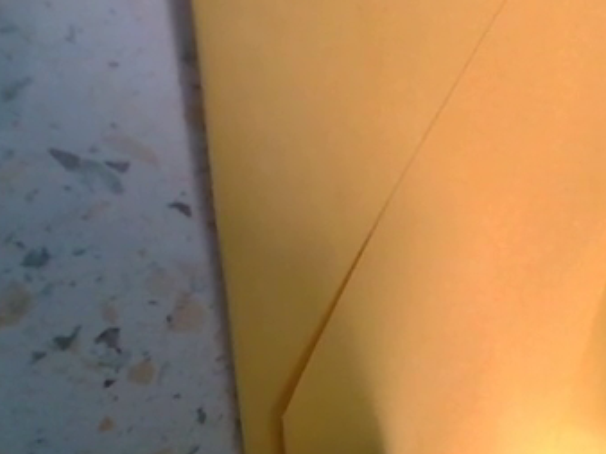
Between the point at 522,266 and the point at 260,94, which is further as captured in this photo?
the point at 522,266

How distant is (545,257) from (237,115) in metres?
0.053

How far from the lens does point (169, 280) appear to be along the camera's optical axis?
70mm

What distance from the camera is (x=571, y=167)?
9.7 cm

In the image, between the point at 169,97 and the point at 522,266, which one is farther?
the point at 522,266

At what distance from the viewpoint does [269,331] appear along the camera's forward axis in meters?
0.077

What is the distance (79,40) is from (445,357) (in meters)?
0.060

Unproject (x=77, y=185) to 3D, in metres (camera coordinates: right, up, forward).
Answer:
(-0.020, 0.004, 0.064)

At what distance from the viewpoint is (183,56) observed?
2.58 inches

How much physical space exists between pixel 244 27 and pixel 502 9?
3.4 cm

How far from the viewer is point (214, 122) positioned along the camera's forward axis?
68mm

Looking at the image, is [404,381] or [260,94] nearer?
[260,94]

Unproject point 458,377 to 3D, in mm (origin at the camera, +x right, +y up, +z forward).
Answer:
(22, -21, 95)

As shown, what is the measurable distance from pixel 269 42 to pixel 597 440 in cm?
9.4

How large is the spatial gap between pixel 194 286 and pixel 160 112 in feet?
0.058

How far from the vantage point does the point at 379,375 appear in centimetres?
8.7

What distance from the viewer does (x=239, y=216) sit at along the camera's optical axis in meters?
0.072

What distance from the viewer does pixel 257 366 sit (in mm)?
77

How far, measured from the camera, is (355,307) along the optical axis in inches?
3.23

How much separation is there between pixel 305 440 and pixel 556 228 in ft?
0.154

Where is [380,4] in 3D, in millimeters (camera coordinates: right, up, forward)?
(8, 23, 73)
